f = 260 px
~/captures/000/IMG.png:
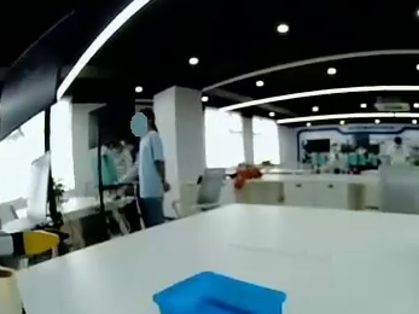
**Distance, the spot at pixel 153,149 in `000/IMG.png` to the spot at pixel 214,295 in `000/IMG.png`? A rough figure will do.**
7 feet

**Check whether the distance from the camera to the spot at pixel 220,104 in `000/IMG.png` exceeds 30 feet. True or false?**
false

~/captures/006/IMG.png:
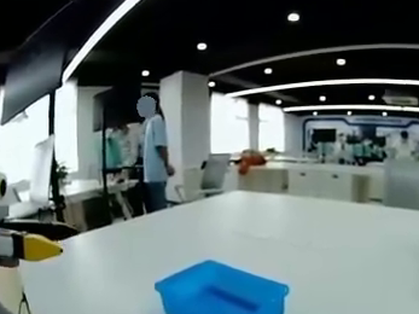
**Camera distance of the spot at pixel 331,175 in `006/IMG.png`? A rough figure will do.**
8 feet

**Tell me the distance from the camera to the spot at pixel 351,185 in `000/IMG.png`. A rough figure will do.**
8 feet

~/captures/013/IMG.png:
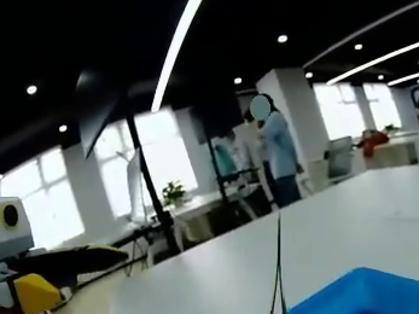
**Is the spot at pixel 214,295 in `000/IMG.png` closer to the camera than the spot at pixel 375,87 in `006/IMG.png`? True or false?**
true

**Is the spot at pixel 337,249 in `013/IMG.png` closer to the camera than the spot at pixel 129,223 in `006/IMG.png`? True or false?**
true

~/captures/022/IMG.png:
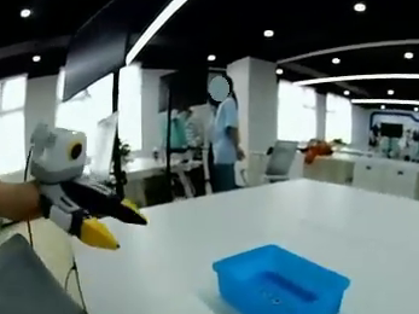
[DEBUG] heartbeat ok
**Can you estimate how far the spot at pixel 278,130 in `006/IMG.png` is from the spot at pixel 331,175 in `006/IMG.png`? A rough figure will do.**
10 feet

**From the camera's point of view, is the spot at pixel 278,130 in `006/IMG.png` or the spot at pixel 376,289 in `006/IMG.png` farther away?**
the spot at pixel 278,130 in `006/IMG.png`

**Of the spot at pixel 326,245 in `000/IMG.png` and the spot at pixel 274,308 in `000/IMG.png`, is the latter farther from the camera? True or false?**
false

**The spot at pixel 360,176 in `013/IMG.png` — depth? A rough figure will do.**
3 feet

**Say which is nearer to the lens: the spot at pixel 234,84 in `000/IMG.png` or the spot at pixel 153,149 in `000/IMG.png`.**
the spot at pixel 153,149 in `000/IMG.png`

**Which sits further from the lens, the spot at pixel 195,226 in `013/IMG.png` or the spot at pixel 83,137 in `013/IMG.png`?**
the spot at pixel 195,226 in `013/IMG.png`

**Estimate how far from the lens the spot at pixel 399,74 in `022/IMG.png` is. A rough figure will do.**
13 feet

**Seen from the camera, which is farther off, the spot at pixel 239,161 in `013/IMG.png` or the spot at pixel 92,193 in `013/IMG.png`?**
the spot at pixel 92,193 in `013/IMG.png`

